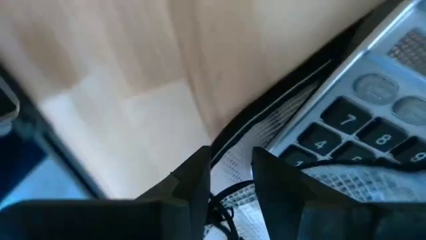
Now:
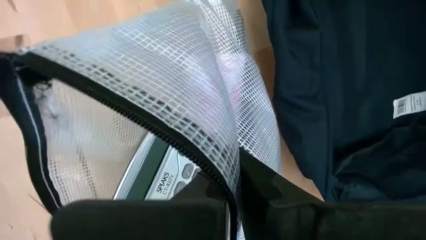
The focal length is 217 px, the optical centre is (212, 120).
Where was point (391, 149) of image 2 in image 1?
out of view
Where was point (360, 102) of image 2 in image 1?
out of view
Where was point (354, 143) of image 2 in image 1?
out of view
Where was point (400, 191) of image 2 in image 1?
out of view
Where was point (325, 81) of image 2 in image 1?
out of view
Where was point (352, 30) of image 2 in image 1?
out of view
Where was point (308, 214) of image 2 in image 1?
on the gripper
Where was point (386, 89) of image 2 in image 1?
out of view
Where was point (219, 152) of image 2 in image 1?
moved
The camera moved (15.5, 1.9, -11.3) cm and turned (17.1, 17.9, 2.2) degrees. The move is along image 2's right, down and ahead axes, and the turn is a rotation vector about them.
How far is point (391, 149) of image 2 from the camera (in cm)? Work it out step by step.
In image 1: out of view, so can't triangulate
Estimated depth ≈ 33.3 cm
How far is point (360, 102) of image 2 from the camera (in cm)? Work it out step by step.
In image 1: out of view, so can't triangulate
Estimated depth ≈ 31.5 cm
